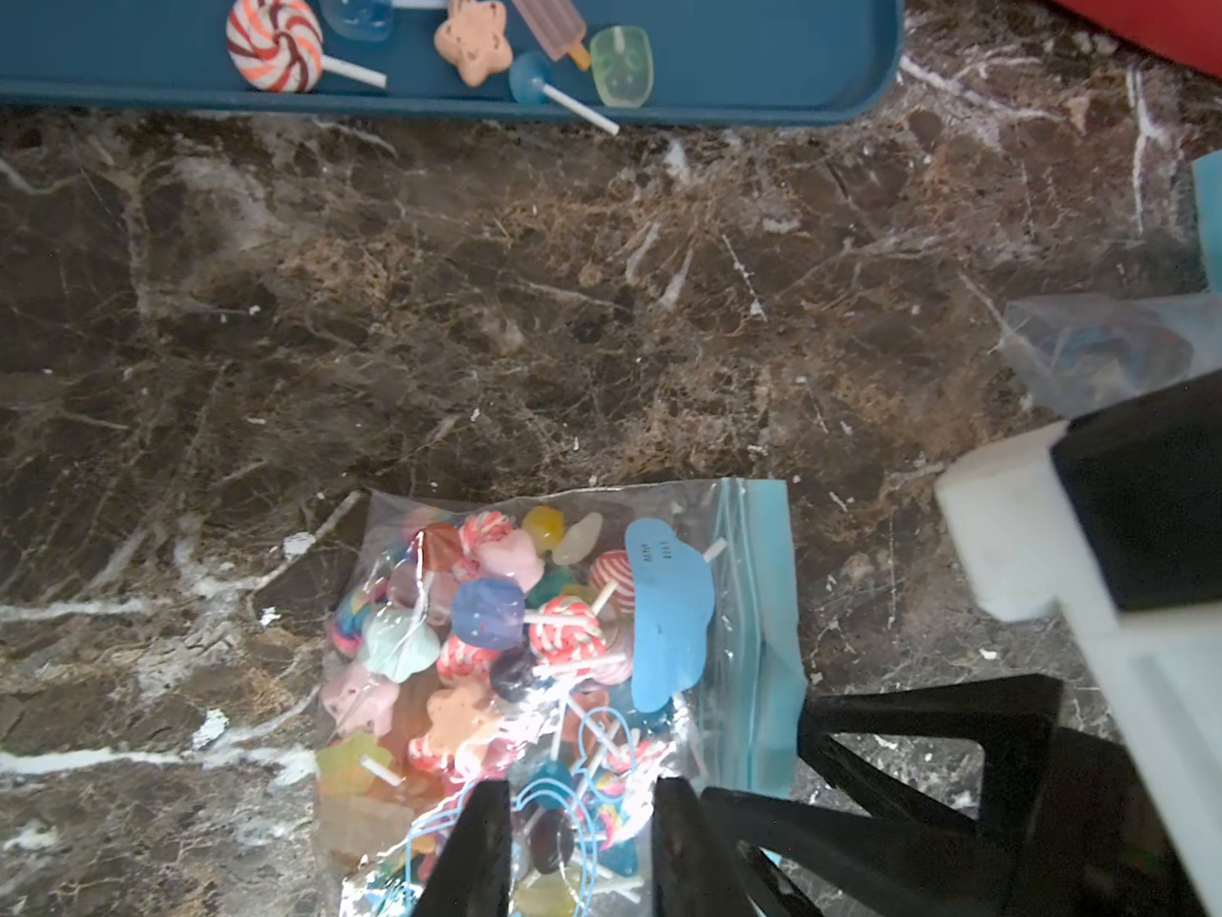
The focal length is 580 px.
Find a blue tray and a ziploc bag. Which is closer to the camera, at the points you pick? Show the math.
Blue tray: at (779, 41), depth ~ 21.8 cm
Ziploc bag: at (461, 694), depth ~ 17.0 cm
Comparison: 17.0 < 21.8
Closer: ziploc bag
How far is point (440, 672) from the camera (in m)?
0.170
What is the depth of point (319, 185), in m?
0.186
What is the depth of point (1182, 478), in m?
0.089
